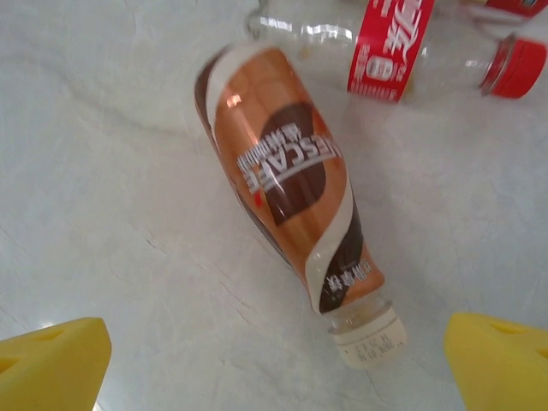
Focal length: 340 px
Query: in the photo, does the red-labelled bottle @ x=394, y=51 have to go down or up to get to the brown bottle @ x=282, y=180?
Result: Down.
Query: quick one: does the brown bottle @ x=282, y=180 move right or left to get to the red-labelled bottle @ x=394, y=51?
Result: Right.
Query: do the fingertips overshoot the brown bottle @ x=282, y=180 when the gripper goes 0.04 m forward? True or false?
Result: False.
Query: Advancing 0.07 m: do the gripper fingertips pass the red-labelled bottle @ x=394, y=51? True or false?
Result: False.
